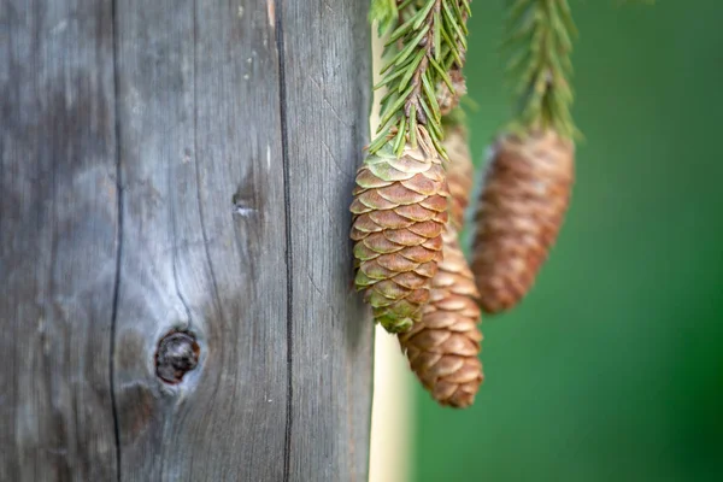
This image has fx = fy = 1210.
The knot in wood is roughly 0.012 m across.
